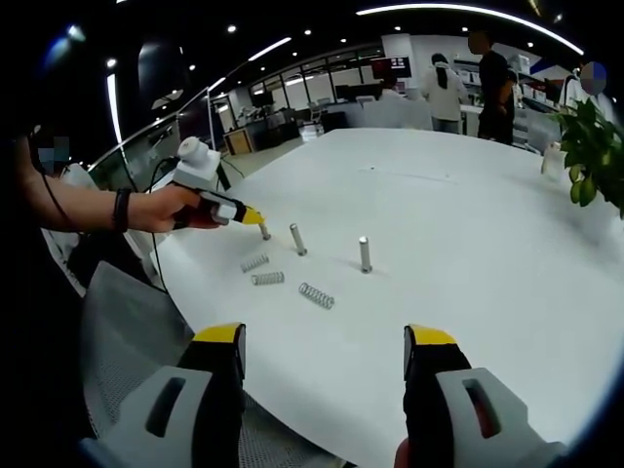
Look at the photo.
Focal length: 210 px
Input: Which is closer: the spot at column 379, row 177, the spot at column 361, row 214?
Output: The spot at column 361, row 214
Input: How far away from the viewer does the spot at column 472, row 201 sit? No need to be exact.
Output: ~357 mm
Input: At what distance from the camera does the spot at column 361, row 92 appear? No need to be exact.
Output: ~4293 mm
